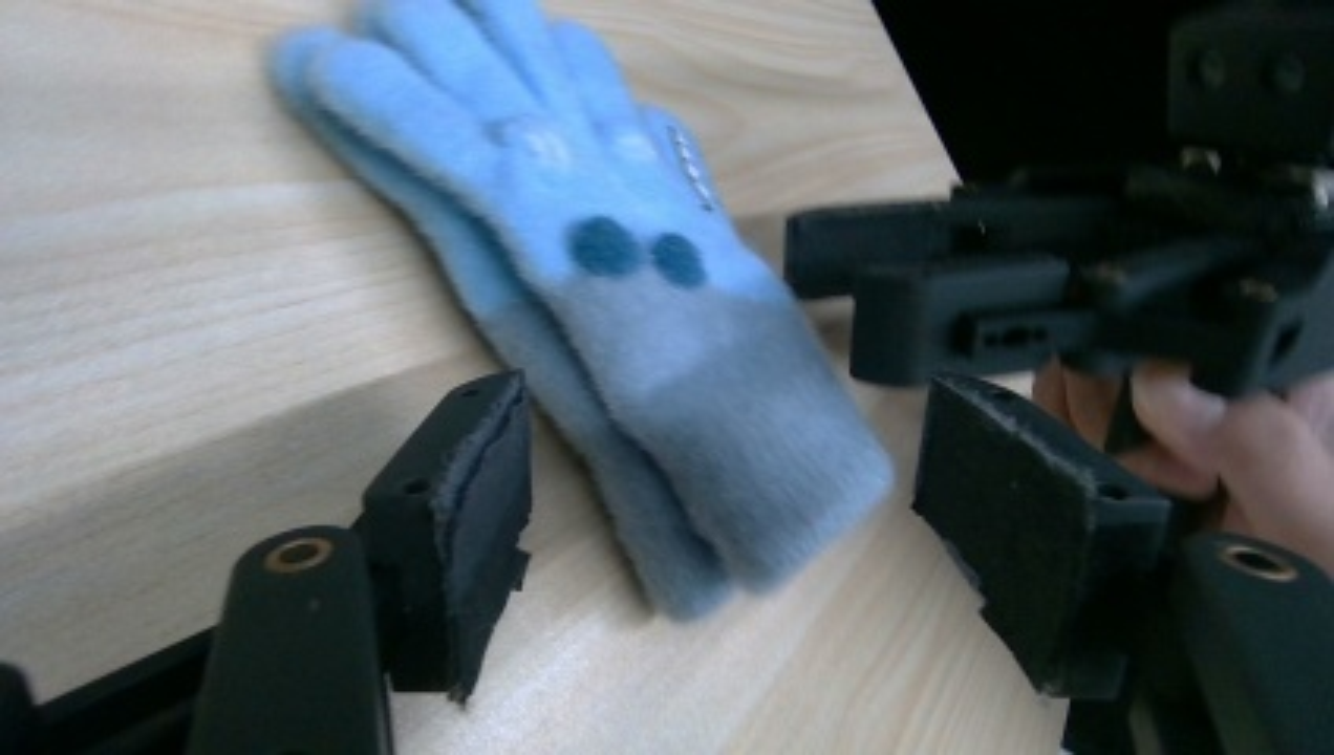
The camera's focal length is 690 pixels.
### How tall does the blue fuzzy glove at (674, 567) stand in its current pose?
approx. 15 mm

